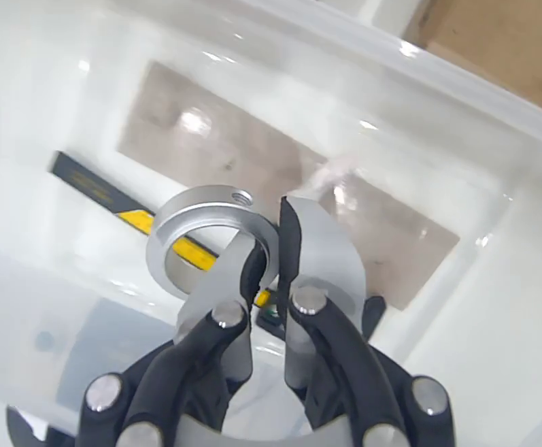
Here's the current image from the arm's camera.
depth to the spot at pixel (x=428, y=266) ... 20.9 cm
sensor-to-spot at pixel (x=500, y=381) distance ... 22.9 cm
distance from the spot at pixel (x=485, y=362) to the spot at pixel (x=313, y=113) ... 21.0 cm
